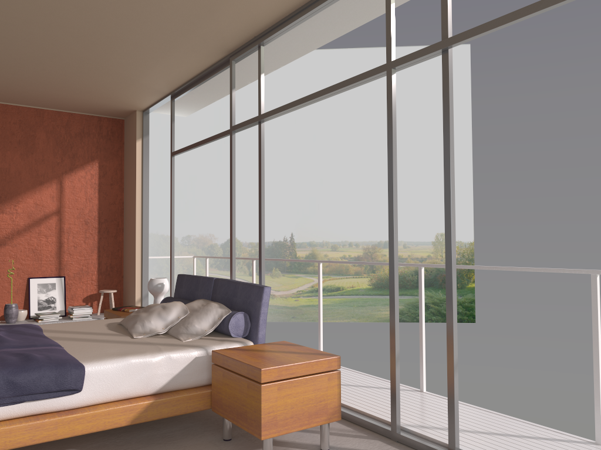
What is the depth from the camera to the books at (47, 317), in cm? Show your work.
Edges: (37, 318), (59, 317)
Actual size across the view ~ 29.4 cm
Size in pixels = sqrt((59 - 37)**2 + (318 - 317)**2) = 22 px
Focal length ~ 520 px
Distance from the camera = focal length * actual size / size in pixels = 520 * 29.4 / 22 = 694.9 cm
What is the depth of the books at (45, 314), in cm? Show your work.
Edges: (34, 313), (60, 312)
Actual size across the view ~ 33.6 cm
Size in pixels = sqrt((60 - 34)**2 + (313 - 312)**2) = 26 px
Distance from the camera = focal length * actual size / size in pixels = 520 * 33.6 / 26 = 672.0 cm
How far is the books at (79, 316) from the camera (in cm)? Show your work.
Edges: (69, 317), (91, 315)
Actual size across the view ~ 30.7 cm
Size in pixels = sqrt((91 - 69)**2 + (317 - 315)**2) = 22 px
Distance from the camera = focal length * actual size / size in pixels = 520 * 30.7 / 22 = 725.6 cm
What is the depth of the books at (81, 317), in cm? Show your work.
Edges: (68, 317), (91, 316)
Actual size across the view ~ 31.0 cm
Size in pixels = sqrt((91 - 68)**2 + (317 - 316)**2) = 23 px
Distance from the camera = focal length * actual size / size in pixels = 520 * 31.0 / 23 = 700.9 cm
